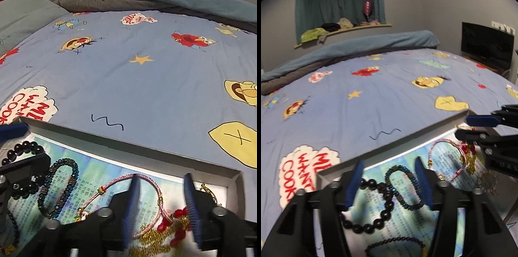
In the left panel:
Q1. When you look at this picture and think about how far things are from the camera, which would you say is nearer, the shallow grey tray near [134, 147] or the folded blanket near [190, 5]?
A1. shallow grey tray

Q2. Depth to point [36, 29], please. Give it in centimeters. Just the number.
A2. 67.4

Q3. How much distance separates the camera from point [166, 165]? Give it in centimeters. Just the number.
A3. 16.0

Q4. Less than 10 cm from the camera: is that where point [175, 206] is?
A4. no

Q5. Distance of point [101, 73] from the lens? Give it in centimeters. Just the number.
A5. 33.3

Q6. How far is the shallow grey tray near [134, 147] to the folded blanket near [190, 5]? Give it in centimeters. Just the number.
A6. 85.4

